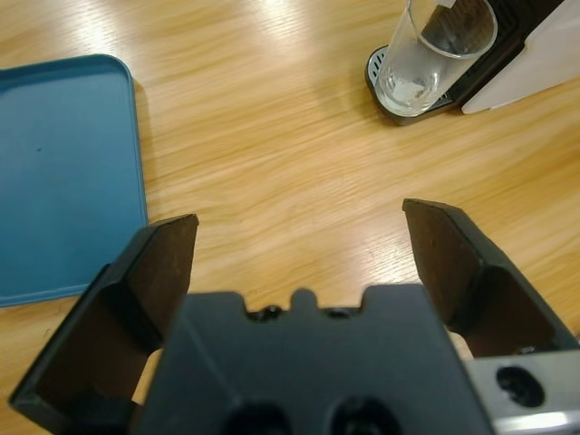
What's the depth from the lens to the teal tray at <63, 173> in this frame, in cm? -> 25.7 cm from the camera.
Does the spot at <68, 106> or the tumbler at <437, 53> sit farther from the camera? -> The spot at <68, 106>, it's more distant.
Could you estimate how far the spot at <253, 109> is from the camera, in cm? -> That's 28.7 cm.
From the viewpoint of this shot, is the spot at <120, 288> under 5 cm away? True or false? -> false
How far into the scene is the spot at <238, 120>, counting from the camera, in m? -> It's roughly 0.284 m from the lens.
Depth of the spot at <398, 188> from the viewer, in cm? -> 28.7 cm, roughly.
